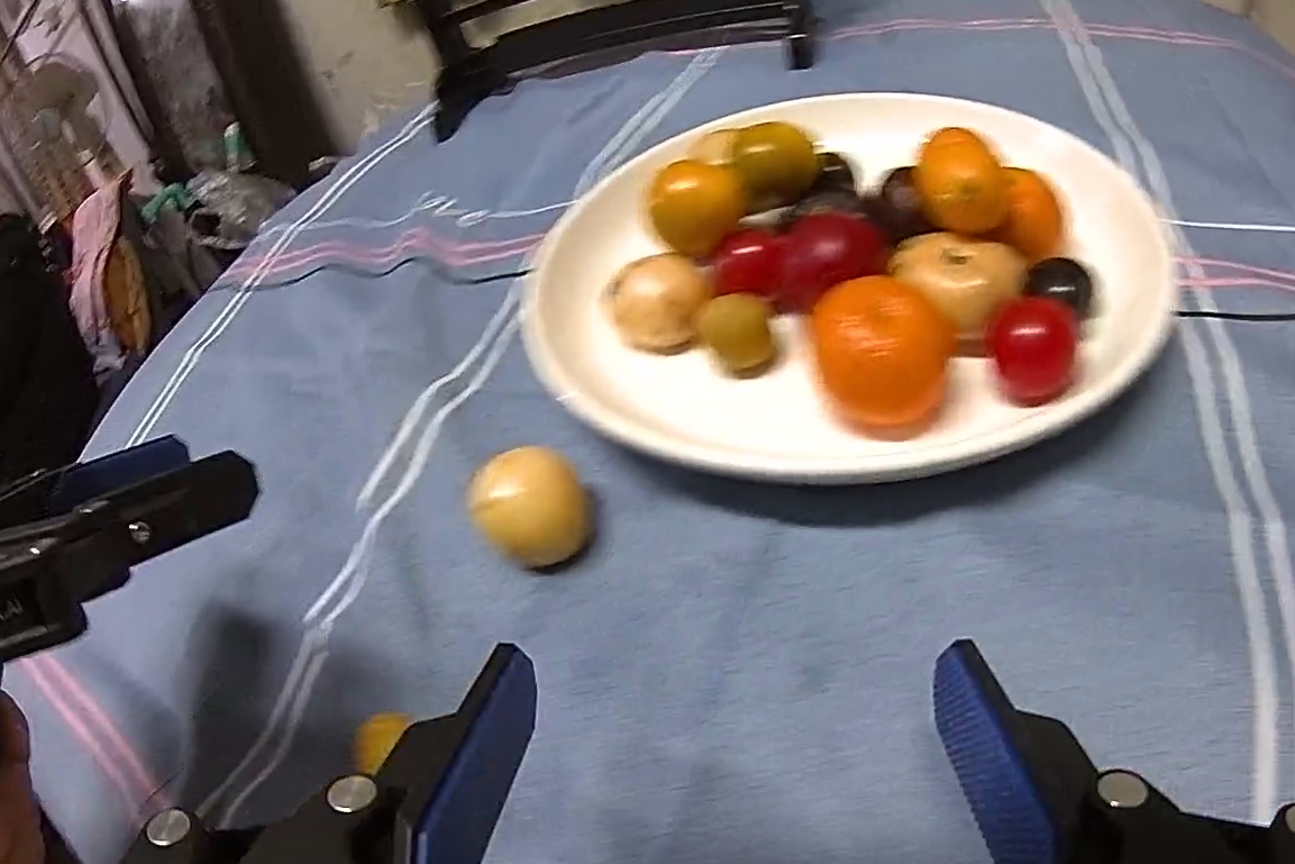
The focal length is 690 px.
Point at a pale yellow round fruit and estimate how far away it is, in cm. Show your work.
Location: (526, 499)
Edges: (501, 453), (559, 563)
Span in pixels = √((559 − 501)² + (563 − 453)²) = 124 px
Actual span ≈ 3.9 cm
Depth = focal length × actual span / span in pixels = 690 × 3.9 / 124 = 21.7 cm
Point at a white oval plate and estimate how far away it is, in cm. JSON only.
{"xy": [769, 428], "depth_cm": 23.0}
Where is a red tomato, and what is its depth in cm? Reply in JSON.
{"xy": [1031, 337], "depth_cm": 19.5}
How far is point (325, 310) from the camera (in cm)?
36.1
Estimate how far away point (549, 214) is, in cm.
37.6
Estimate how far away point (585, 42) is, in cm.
53.3
